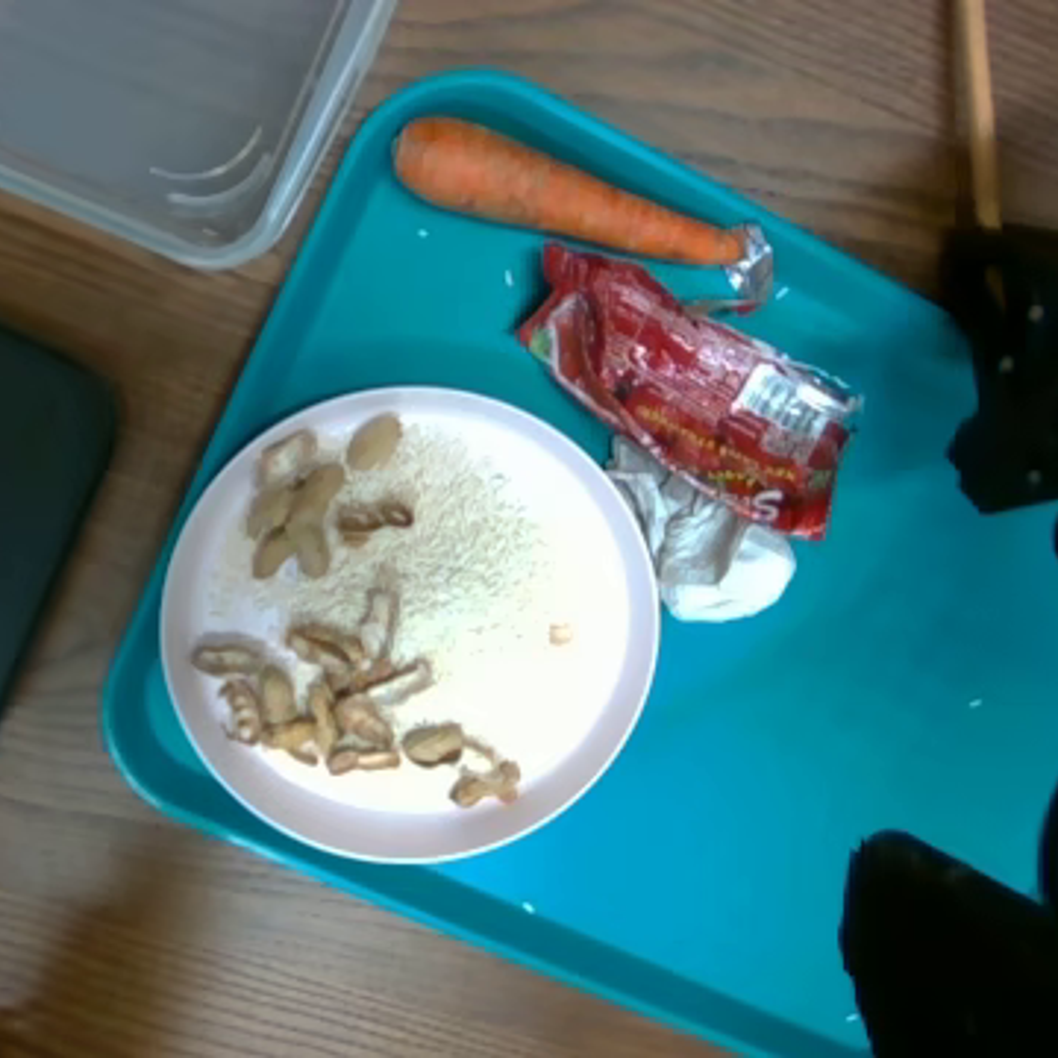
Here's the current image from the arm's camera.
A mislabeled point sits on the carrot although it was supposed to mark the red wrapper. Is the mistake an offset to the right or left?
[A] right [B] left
B

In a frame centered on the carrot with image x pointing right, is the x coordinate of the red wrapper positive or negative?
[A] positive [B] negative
A

